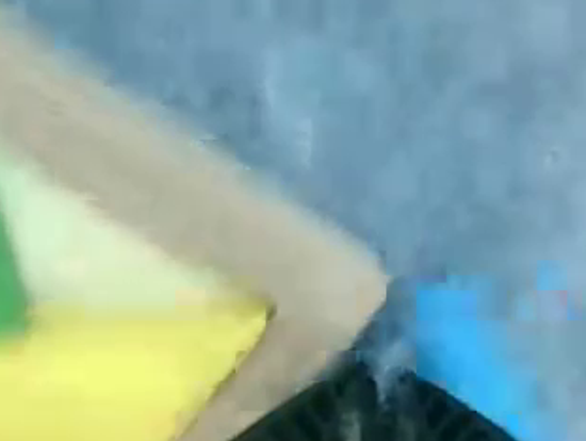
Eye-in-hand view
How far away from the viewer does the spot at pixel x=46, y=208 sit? 4.7 inches
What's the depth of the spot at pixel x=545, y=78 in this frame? 4.1 inches
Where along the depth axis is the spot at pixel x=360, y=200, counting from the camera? 4.5 inches
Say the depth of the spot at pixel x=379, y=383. 4.9 inches
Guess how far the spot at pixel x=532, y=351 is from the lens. 4.6 inches
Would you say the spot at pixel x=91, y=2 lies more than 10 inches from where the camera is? No
